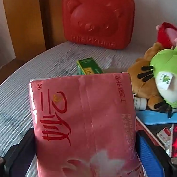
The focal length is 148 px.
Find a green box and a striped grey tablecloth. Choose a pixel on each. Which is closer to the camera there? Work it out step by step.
Green box: at (88, 67), depth ~ 41.7 cm
Striped grey tablecloth: at (2, 121), depth ~ 34.9 cm
Comparison: 34.9 < 41.7
Answer: striped grey tablecloth
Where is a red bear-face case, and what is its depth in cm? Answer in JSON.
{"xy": [97, 22], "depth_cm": 49.7}
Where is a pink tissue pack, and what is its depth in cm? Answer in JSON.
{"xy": [86, 132], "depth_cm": 10.5}
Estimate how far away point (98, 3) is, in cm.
46.3
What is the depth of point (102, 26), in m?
0.50
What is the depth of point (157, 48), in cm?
35.8
